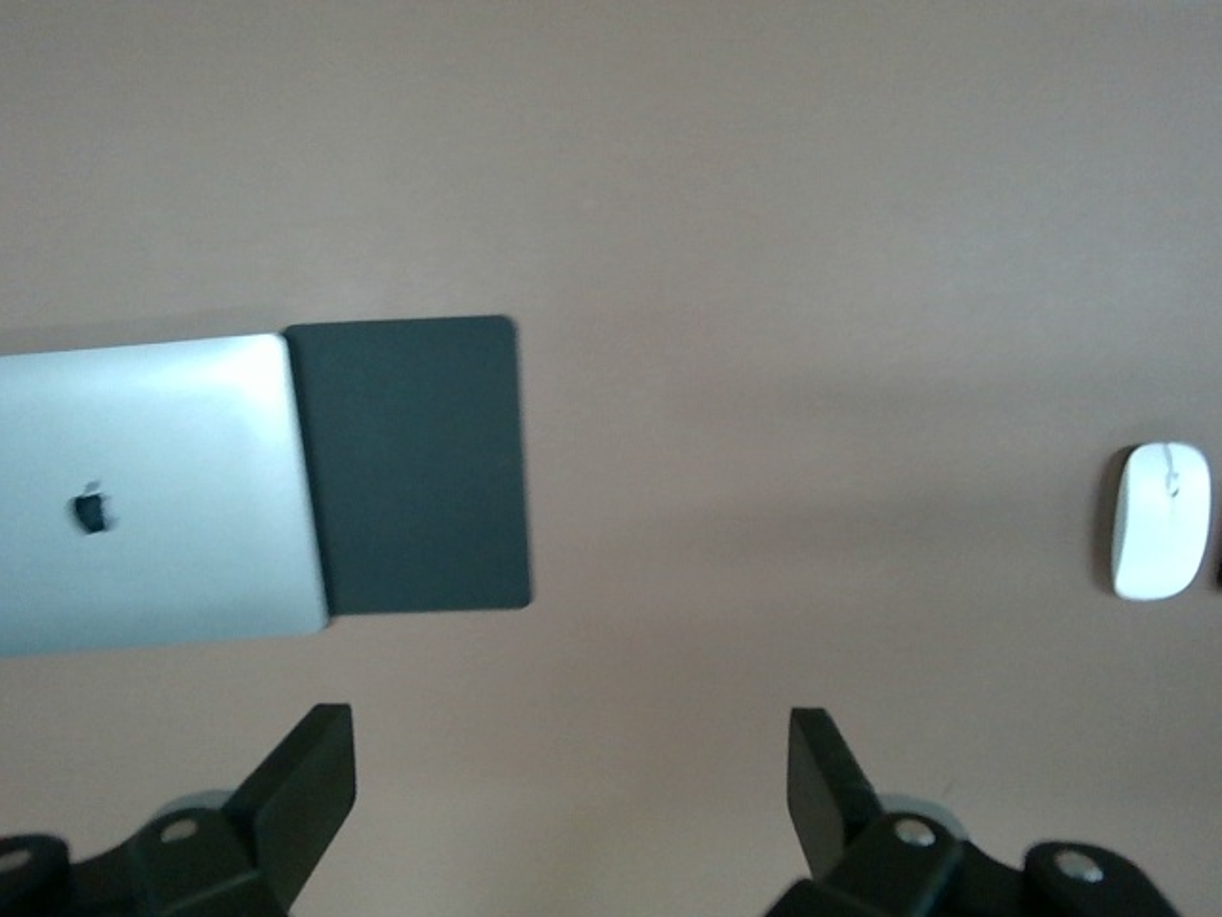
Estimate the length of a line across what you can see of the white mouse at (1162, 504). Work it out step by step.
True size ≈ 11.3 cm
Edges: (1155, 599), (1168, 443)
Apparent size = √((1168 − 1155)² + (599 − 443)²) = 157 px
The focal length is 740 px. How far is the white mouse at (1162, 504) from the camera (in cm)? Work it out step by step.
Distance from the camera = focal length × true size / apparent size = 740 × 11.3 / 157 = 53.3 cm
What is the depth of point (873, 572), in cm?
53.4
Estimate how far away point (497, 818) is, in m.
0.562
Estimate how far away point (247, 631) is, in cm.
52.5
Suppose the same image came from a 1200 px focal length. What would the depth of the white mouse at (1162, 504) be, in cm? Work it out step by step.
Distance from the camera = focal length × true size / apparent size = 1200 × 11.3 / 157 = 86.4 cm
